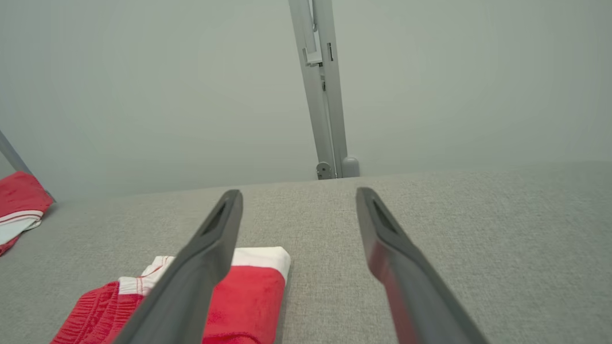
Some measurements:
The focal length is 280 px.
<question>How far is the spot at pixel (502, 74) from where the picture was taken? In cm, please.</question>
<answer>55 centimetres</answer>
<question>From the camera's point of view, which is nearer: the spot at pixel (101, 128) or the spot at pixel (249, 6)?</question>
<answer>the spot at pixel (249, 6)</answer>
<question>Distance of the spot at pixel (263, 23) from the lens? In cm, please.</question>
<answer>56 centimetres</answer>
